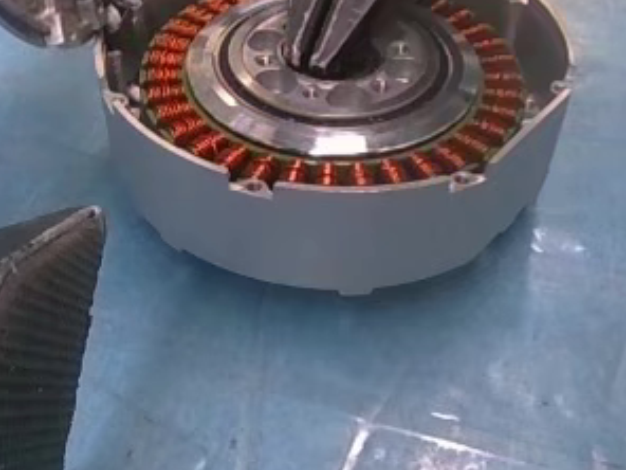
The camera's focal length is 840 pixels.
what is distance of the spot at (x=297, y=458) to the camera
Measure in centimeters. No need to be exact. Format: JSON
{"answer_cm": 14}
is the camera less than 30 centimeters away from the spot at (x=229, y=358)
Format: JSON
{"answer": true}
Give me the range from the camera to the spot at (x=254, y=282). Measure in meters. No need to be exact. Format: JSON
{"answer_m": 0.16}
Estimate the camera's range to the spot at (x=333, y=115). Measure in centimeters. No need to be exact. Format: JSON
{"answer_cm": 15}
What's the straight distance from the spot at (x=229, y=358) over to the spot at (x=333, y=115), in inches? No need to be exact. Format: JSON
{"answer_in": 2}
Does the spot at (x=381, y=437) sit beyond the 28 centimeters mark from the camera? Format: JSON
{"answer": false}
